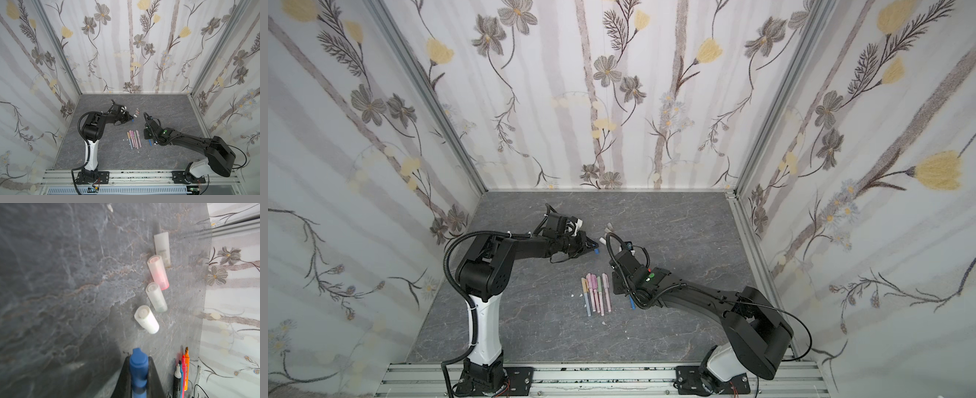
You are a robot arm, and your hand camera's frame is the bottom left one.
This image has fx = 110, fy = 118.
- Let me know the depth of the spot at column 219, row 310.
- 55.5cm.
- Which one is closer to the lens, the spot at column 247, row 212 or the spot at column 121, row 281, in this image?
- The spot at column 121, row 281.
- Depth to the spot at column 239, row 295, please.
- 49.5cm.
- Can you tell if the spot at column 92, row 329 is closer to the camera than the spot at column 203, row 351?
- Yes.
